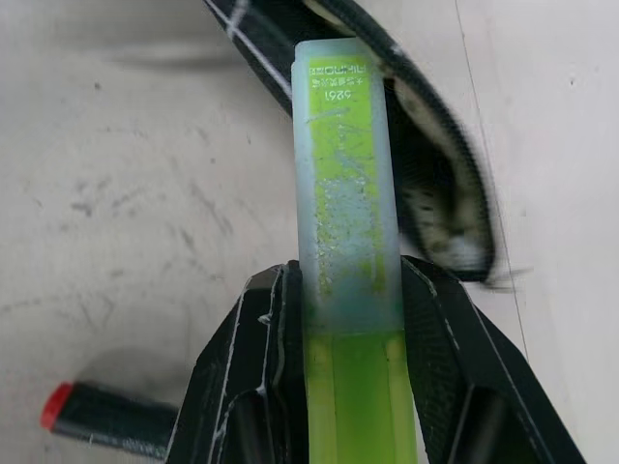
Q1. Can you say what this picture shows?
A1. A black gripper holds a slim green item with a worn label above a pale surface, with a dark pouch and a red-tipped dark item nearby.

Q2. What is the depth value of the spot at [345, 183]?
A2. Depth: 9.1 centimeters.

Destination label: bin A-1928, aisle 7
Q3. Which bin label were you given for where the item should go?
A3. A-1928

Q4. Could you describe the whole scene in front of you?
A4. My black gripper fingers are holding a long, narrow green item with a translucent end and a worn, upside-down label. Behind it, a dark fabric pouch with a pale line on it lies open on a scuffed, off-white surface. A dark cylindrical item with a red end lies at the lower left.

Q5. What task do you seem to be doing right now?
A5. I seem to be moving a slim green item near an open dark pouch, perhaps to put it in or take it out.

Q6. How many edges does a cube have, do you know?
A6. 12 edges

